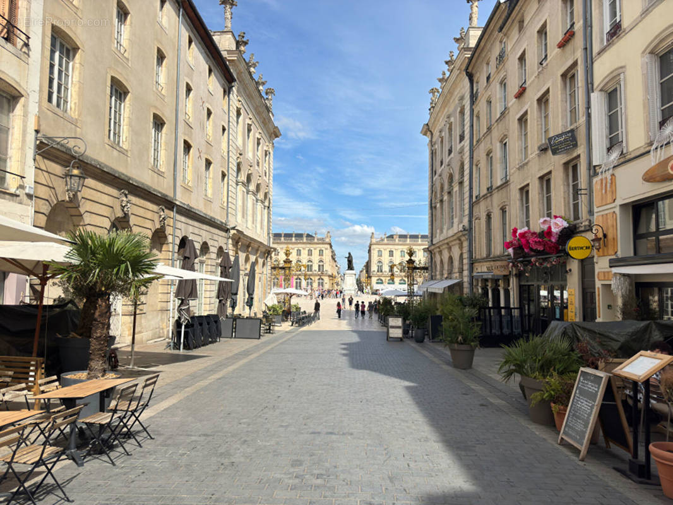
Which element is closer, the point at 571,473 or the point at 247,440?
the point at 571,473

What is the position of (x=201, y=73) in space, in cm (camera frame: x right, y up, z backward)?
(-681, 900, -2358)

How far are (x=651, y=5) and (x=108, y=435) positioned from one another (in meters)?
13.7

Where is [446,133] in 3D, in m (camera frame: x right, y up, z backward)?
(8.19, 8.84, -34.84)

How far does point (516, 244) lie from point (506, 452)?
39.6 feet

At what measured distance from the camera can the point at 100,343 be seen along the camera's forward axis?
287 inches

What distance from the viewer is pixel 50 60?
11938 mm

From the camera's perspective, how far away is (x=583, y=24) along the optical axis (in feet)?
45.9

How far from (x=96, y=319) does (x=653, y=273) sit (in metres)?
10.6

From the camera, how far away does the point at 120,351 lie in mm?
14805

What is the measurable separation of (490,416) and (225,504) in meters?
4.78

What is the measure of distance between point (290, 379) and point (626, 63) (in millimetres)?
11228

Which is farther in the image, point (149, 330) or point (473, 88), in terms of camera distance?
point (473, 88)

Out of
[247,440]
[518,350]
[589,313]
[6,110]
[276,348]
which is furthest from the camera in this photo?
[276,348]

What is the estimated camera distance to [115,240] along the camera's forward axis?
25.2 ft

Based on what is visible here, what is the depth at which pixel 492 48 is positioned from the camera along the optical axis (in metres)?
24.4

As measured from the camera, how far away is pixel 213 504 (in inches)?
169

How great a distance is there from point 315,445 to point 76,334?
632cm

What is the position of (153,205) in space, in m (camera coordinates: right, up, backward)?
(-7.05, 1.81, -18.09)

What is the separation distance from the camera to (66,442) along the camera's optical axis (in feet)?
19.6

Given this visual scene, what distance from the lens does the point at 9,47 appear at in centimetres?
1020

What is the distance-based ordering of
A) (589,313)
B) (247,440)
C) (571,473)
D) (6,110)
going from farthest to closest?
(589,313)
(6,110)
(247,440)
(571,473)

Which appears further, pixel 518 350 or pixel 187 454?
pixel 518 350
